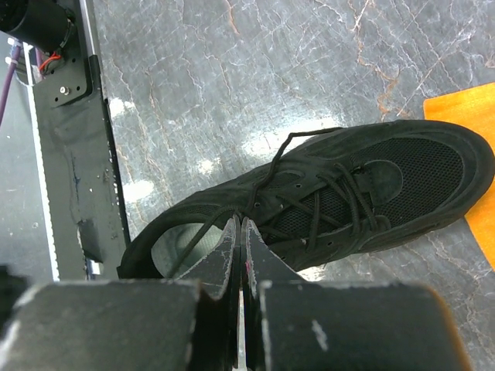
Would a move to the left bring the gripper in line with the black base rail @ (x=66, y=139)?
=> yes
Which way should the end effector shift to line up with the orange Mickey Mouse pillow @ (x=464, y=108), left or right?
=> Right, as far as I can tell.
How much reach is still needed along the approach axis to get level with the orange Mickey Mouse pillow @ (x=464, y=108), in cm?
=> It's 12 cm.
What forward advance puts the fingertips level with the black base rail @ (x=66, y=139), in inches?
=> 9 in.
